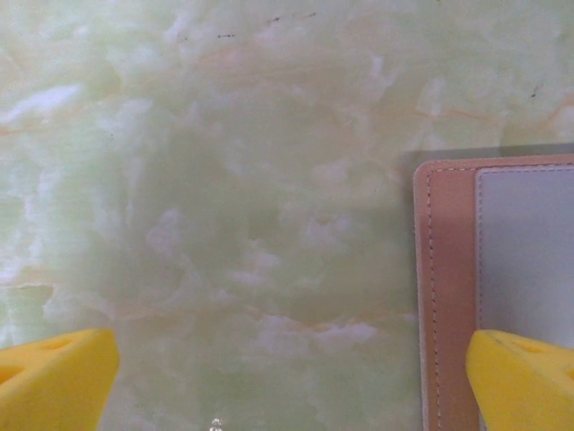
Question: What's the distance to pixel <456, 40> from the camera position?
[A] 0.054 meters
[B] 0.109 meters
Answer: [B] 0.109 meters

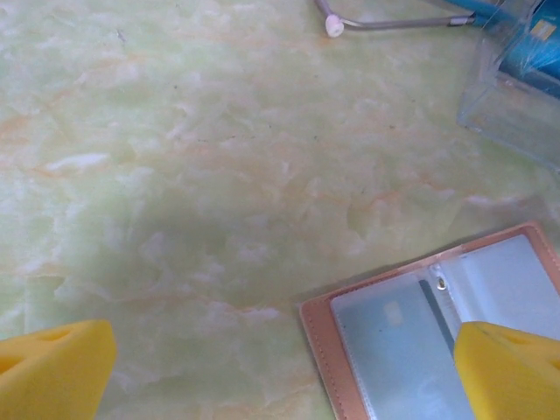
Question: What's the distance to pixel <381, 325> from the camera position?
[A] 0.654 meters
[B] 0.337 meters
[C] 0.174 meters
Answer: [C] 0.174 meters

